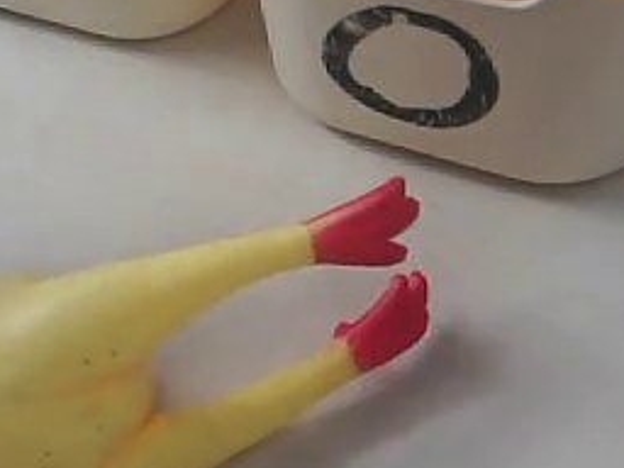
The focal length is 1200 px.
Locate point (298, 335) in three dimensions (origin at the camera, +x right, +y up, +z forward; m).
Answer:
(-0.005, -0.035, 0.419)

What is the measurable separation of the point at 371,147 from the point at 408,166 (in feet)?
0.057

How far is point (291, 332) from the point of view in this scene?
42.0 centimetres

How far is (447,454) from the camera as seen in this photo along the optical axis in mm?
387

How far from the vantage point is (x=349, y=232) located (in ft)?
1.242

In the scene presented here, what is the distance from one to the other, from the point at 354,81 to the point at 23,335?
0.162 meters

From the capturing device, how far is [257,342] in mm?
418

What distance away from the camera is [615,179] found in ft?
1.477

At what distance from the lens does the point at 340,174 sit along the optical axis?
462 millimetres

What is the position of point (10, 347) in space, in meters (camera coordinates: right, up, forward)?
(-0.085, -0.032, 0.335)

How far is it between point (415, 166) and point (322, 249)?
0.098m

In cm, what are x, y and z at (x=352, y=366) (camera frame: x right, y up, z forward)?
(1.3, -4.3, 38.7)

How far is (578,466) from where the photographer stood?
38.1cm

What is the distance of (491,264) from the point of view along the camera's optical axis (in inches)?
16.97

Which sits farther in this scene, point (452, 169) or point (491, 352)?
point (452, 169)

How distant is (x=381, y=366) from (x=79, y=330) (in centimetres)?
11.6

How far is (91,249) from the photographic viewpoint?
44.9 centimetres

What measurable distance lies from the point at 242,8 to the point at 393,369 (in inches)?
7.47

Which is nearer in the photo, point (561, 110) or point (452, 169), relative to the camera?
point (561, 110)

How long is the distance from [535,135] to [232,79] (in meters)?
0.136
